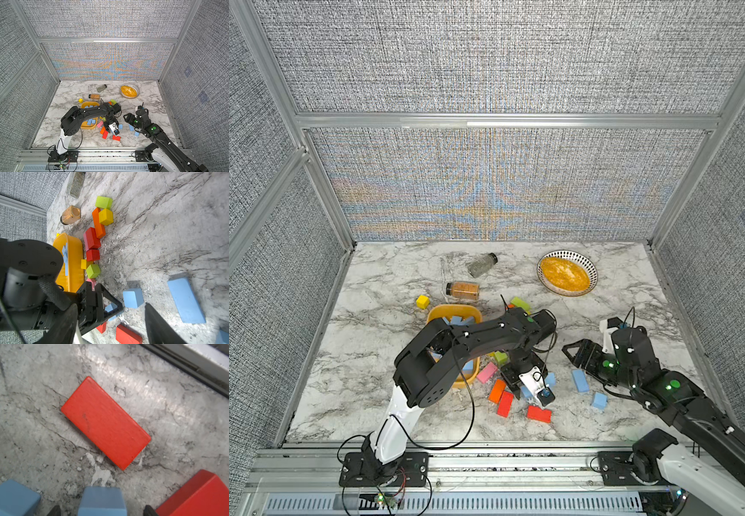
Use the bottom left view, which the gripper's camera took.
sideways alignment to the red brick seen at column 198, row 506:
Right 6.7 cm
